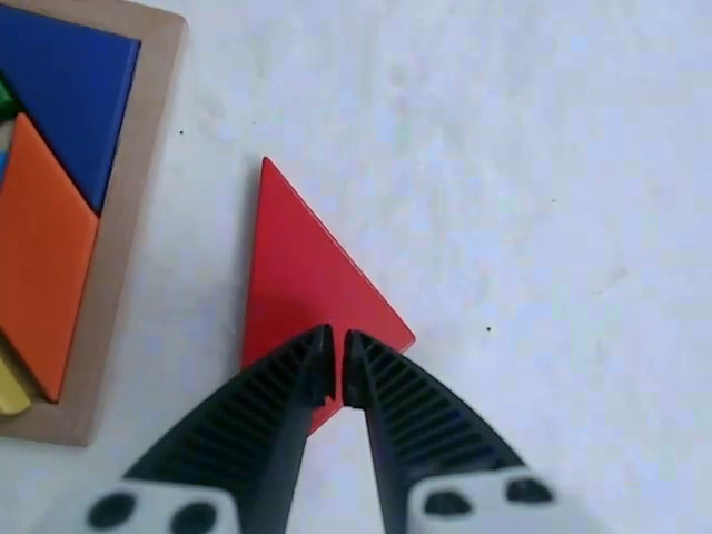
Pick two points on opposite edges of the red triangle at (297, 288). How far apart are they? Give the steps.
Physical span ≈ 3.6 cm
Edge pixels: (244, 332), (344, 250)
Apparent span = √((344 - 244)² + (332 - 250)²) = 129 px
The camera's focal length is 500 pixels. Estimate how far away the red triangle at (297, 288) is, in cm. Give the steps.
Depth = focal length × physical span / apparent span = 500 × 3.6 / 129 = 14.0 cm
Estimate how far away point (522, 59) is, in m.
0.164
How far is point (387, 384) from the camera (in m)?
0.105
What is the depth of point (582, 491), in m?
0.158
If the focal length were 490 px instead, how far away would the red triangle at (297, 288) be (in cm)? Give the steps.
Depth = focal length × physical span / apparent span = 490 × 3.6 / 129 = 13.7 cm
